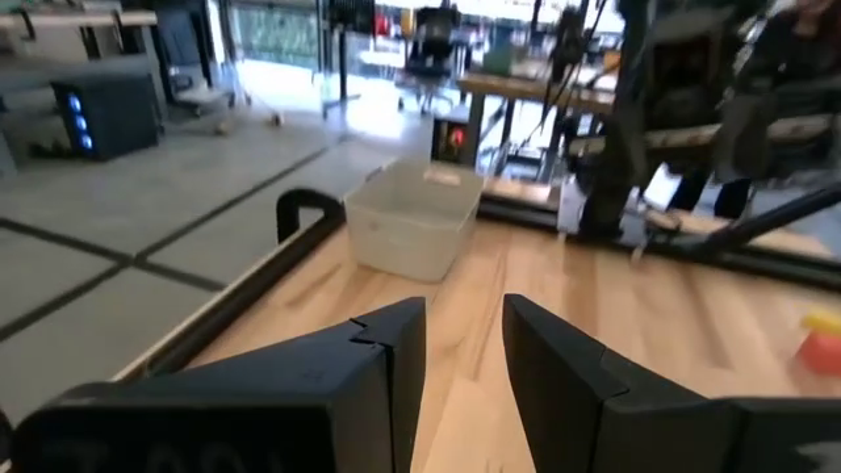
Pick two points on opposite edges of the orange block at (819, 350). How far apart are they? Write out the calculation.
Physical size ~ 4.0 cm
Opposite edges: (819, 333), (819, 372)
Size in the image = 372 - 333 = 39 px
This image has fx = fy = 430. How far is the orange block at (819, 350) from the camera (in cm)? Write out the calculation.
Depth = focal length * physical size / size in the image = 430 * 4.0 / 39 = 44.1 cm
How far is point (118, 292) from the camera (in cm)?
167.9
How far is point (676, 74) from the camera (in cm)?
33.4
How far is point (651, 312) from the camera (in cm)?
50.0
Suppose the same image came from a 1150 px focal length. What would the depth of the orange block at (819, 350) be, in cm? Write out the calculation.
Depth = focal length * physical size / size in the image = 1150 * 4.0 / 39 = 117.9 cm
